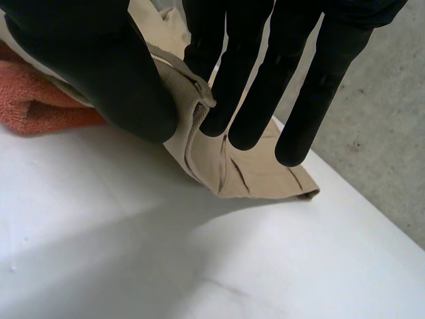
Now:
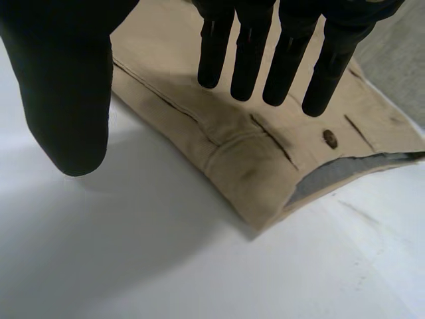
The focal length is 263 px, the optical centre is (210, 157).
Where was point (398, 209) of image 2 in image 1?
[279, 273]
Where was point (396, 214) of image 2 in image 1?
[275, 280]
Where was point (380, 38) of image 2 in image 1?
[292, 91]
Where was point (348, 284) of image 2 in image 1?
out of view
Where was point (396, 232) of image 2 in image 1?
[270, 304]
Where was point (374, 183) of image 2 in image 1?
[256, 247]
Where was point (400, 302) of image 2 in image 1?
out of view
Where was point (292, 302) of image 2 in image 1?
out of view
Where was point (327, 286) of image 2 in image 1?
out of view
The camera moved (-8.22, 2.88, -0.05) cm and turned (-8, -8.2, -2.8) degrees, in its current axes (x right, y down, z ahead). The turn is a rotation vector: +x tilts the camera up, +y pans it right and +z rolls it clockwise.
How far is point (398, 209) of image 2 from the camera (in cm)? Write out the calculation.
In image 1: (279, 273)
Lens distortion: small
Corrected for the turn = (279, 273) rotated by (8, 8.2, 2.8) degrees = (311, 240)
Parallax in x = 311 - 398 = -87 px
Pixels from centre = 311 - 210 = 101 px
Depth = (focal length · move right - pixels from centre · move ahead) / parallax = (263 · (-8.22) - 101 · (-0.05)) / (-87) = (-2161.86 - (-5.05)) / (-87) = -2156.81 / (-87) = 24.8 cm
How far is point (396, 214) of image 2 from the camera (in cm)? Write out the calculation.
In image 1: (275, 280)
Lens distortion: small
Corrected for the turn = (275, 280) rotated by (8, 8.2, 2.8) degrees = (307, 246)
Parallax in x = 307 - 396 = -89 px
Pixels from centre = 307 - 210 = 97 px
Depth = (focal length · move right - pixels from centre · move ahead) / parallax = (263 · (-8.22) - 97 · (-0.05)) / (-89) = (-2161.86 - (-4.85)) / (-89) = -2157.01 / (-89) = 24.2 cm
